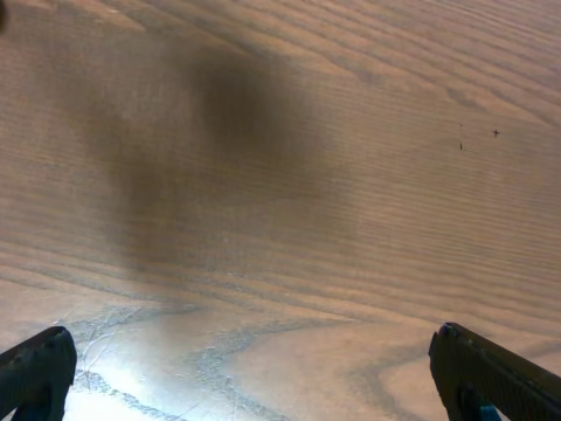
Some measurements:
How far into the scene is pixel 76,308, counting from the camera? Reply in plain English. It's 8.8 inches away.
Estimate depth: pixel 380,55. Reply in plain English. Roughly 12.2 inches.
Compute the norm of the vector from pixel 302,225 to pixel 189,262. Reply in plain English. About 3.2 inches.
